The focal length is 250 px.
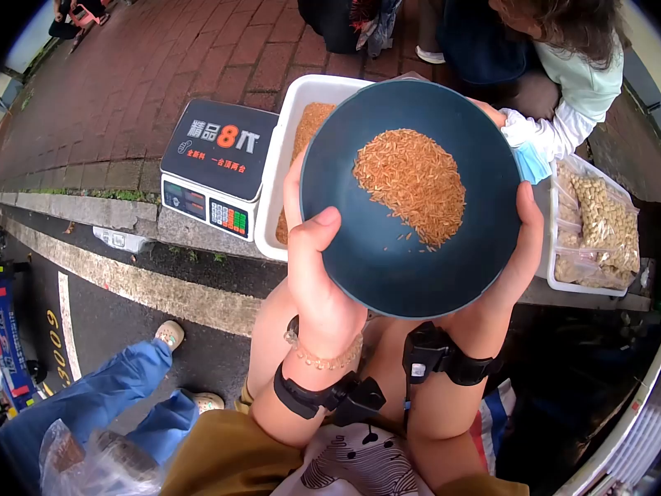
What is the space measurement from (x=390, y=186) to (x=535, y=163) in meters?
0.389

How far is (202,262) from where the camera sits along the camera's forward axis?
0.821 m

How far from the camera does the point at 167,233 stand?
0.688m

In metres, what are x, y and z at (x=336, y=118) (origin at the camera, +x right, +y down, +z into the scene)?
(0.003, -0.080, 0.143)

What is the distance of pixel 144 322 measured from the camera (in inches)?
32.78

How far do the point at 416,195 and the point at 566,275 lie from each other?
648 millimetres

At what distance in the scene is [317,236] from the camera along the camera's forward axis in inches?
5.07

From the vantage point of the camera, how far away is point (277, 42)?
2.164 ft

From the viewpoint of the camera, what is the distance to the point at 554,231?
0.466m

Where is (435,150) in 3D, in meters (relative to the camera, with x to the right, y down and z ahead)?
(0.088, -0.083, 0.190)

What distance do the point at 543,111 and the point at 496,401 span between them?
2.830ft

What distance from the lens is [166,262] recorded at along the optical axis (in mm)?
839

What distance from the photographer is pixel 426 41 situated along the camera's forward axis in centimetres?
56.3

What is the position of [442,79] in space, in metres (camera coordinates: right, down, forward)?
(0.354, -0.549, 0.627)

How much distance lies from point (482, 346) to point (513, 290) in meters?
0.066

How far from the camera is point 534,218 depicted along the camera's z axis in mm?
123

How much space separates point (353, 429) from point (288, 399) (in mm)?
187

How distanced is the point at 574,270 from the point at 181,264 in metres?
1.292
